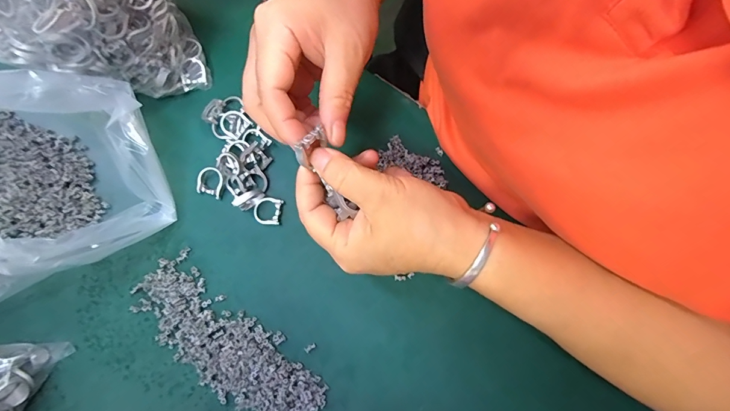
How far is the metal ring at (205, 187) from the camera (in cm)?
30.6
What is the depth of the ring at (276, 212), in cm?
30.2
